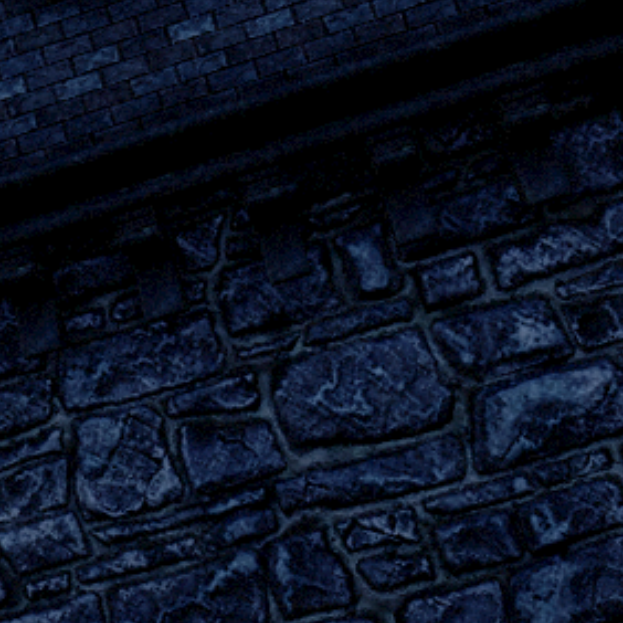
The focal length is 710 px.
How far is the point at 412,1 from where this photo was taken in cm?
490

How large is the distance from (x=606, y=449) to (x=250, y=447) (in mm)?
2615

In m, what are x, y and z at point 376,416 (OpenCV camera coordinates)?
(0.46, 0.74, 5.63)

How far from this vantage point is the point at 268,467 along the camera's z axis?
5659 mm

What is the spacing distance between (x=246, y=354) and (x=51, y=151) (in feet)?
7.04

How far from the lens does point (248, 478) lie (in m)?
5.66

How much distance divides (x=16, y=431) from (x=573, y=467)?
424cm

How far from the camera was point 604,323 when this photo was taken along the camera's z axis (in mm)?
5574

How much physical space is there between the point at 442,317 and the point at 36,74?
11.8 feet

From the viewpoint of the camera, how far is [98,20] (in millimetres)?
4905

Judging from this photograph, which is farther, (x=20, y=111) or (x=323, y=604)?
(x=323, y=604)

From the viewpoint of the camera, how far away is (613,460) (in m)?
5.65

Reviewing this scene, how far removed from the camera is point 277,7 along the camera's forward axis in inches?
193

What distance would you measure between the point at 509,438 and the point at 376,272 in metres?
1.55

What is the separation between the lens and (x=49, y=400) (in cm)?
562

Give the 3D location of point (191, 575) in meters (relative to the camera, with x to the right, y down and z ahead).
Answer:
(-0.95, 1.95, 5.72)

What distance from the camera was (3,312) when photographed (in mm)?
5572

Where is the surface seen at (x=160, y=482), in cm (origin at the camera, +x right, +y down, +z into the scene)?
(-120, 128, 567)

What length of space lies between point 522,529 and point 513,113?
120 inches

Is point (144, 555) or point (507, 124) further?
point (144, 555)

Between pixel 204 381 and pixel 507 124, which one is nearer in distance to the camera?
pixel 507 124
